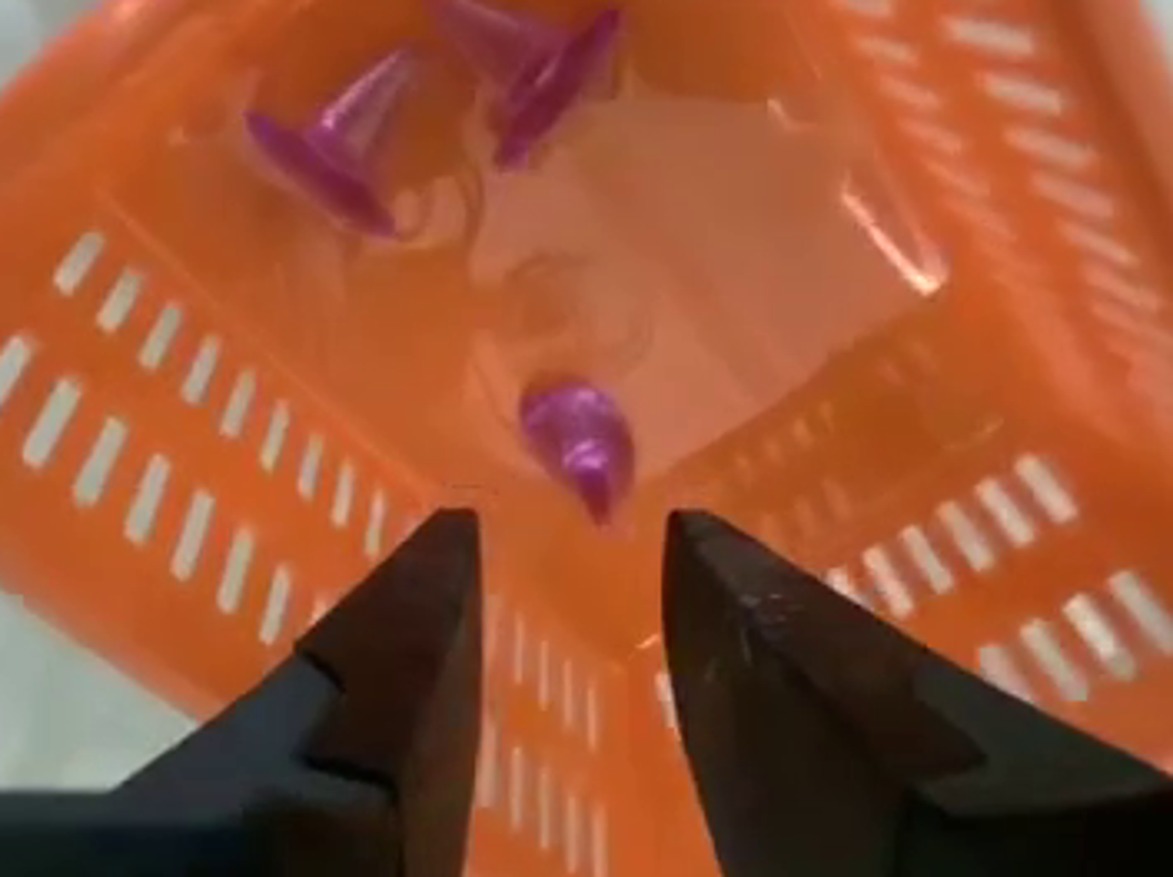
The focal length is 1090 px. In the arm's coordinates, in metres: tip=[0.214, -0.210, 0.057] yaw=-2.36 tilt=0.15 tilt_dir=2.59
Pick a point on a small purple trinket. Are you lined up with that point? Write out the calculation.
Small purple trinket: pixel (579, 433)
Where the gripper would land: (549, 325)
Offset right in the picture ≈ 0.004 m
Offset up in the picture ≈ -0.018 m
Picture right, in the arm's axes = (cos(yaw), sin(yaw)) = (cos(-2.36), sin(-2.36)) = (-0.710, -0.704)
Picture up, in the arm's axes = (-sin(yaw), cos(yaw)) = (0.704, -0.710)
Move = offset right × picture right + offset up × picture up = 0.004 × (-0.710, -0.704) + (-0.018) × (0.704, -0.710) = (-0.016, 0.010) m
Goal = tip + move = (0.214, -0.210) + (-0.016, 0.010) = (0.198, -0.200) m
Distance to move = √((-0.016)² + 0.010²) = 0.019 m
Lined up (within 0.02 m)? 0.019 < 0.02, so yes
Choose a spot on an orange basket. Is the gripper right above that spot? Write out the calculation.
Orange basket: pixel (868, 244)
Where the gripper would land: (549, 325)
Offset right in the picture ≈ 0.047 m
Offset up in the picture ≈ 0.011 m
Picture right, in the arm's axes = (cos(yaw), sin(yaw)) = (cos(-2.36), sin(-2.36)) = (-0.710, -0.704)
Picture up, in the arm's axes = (-sin(yaw), cos(yaw)) = (0.704, -0.710)
Move = offset right × picture right + offset up × picture up = 0.047 × (-0.710, -0.704) + 0.011 × (0.704, -0.710) = (-0.026, -0.041) m
Goal = tip + move = (0.214, -0.210) + (-0.026, -0.041) = (0.188, -0.251) m
Distance to move = √((-0.026)² + (-0.041)²) = 0.049 m
Lined up (within 0.02 m)? 0.049 ≥ 0.02, so no
